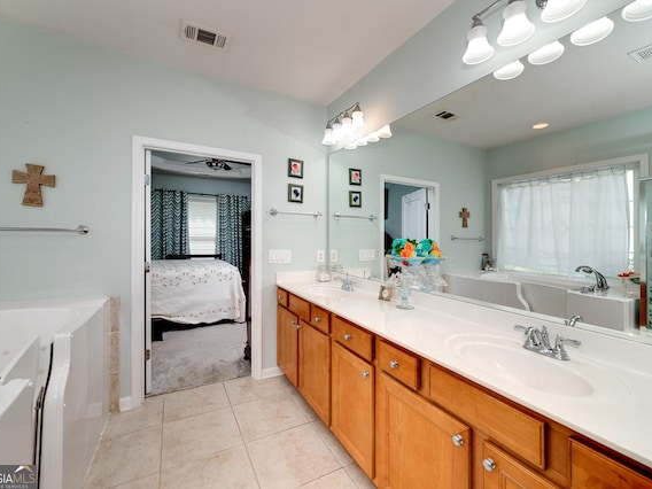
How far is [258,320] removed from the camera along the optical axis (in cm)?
254

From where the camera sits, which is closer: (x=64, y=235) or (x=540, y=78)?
(x=540, y=78)

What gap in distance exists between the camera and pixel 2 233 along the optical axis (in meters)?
1.81

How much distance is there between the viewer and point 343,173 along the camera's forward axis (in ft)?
8.60

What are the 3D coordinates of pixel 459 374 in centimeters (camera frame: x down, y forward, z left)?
(41, 88, -42)

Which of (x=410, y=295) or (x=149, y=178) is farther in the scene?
(x=149, y=178)

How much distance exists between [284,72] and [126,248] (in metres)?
1.83

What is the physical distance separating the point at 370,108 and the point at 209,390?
265 centimetres

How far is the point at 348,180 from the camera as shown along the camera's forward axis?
8.45 feet

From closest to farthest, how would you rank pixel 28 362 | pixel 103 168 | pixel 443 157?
pixel 28 362 → pixel 443 157 → pixel 103 168

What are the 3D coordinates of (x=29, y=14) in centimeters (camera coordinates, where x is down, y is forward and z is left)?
(-141, 177, 182)

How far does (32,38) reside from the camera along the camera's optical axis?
1.88 meters

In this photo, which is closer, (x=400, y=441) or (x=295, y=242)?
(x=400, y=441)

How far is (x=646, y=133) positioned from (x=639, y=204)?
0.78 feet

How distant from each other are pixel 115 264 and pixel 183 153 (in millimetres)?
986

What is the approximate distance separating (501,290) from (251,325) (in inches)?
80.9

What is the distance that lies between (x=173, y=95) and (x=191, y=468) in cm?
253

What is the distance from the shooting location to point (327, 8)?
1.66 metres

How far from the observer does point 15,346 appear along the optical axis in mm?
1617

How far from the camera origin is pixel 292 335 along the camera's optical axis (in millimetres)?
2208

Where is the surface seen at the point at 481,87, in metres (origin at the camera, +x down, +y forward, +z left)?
(-0.81, 1.43, -0.80)

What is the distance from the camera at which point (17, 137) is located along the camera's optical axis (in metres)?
1.83

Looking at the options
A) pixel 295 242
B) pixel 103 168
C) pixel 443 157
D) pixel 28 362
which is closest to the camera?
pixel 28 362
